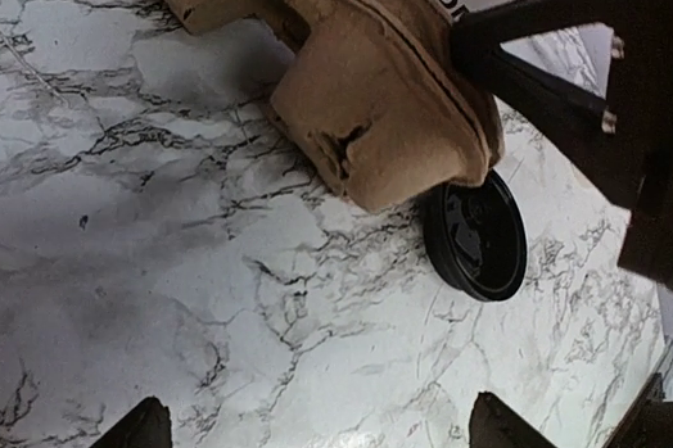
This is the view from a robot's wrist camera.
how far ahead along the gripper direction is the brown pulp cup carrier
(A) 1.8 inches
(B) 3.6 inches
B
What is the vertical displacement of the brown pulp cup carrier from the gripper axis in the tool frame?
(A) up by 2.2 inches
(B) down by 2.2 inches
A
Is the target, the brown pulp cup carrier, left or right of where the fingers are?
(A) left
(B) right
B
